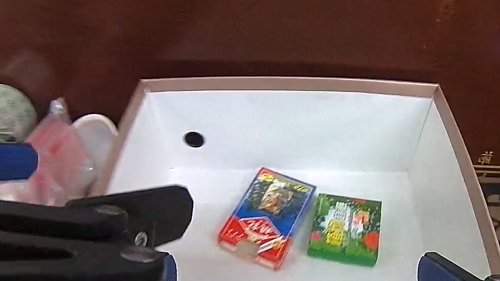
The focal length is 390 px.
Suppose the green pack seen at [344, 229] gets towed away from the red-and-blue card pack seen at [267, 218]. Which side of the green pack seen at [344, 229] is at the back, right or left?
Left
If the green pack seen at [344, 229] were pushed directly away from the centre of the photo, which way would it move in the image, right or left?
Right
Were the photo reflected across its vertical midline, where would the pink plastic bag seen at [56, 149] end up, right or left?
Right
